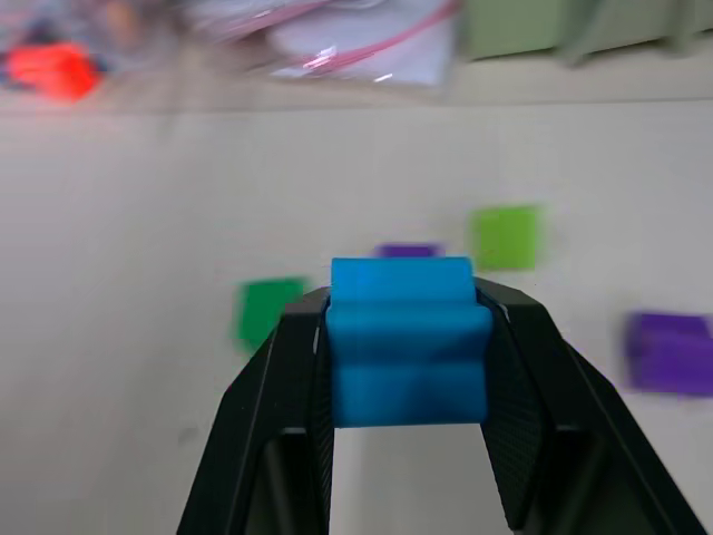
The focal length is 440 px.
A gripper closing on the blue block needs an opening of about 3 cm.
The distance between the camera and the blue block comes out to 7 cm.
